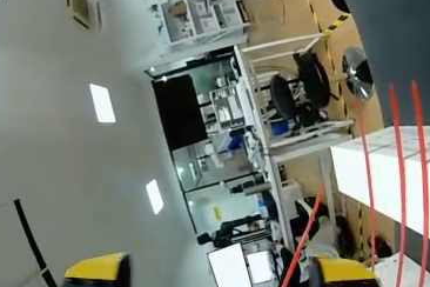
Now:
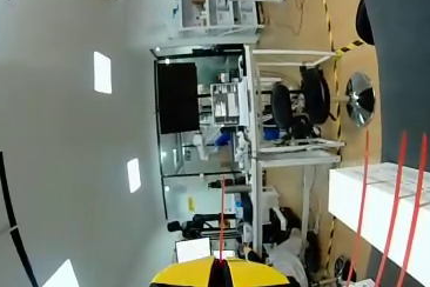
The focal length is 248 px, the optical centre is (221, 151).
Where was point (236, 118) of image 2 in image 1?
[241, 119]
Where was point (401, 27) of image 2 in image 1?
out of view
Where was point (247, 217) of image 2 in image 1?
[272, 214]
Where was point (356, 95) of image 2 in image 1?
[353, 70]
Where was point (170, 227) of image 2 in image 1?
[201, 240]
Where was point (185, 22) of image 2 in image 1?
[172, 37]
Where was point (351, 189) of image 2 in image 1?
[355, 162]
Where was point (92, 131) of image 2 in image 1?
[104, 162]
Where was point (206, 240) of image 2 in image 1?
[237, 246]
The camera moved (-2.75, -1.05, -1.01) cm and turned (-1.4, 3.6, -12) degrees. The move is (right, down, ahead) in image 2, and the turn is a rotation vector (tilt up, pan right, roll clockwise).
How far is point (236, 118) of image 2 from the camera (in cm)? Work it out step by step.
Same point in image 1: (241, 119)
Lens distortion: small
Without the rotation = (241, 119) rotated by (1.4, -3.6, 12) degrees = (232, 116)
Disparity in x = 232 - 236 = -4 px, too small to triangulate
Depth by eye: about 202.7 cm
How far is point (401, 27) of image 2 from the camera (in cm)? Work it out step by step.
Same point in image 1: out of view, so can't triangulate
Depth by eye: about 24.2 cm
